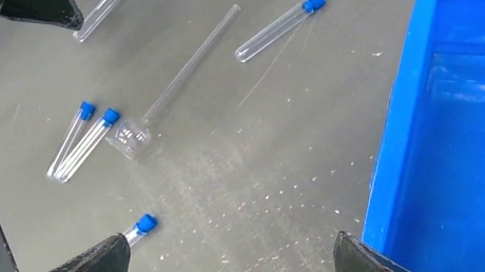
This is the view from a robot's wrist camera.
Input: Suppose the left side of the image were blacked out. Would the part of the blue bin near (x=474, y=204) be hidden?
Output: no
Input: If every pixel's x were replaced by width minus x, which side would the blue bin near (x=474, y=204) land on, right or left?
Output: left
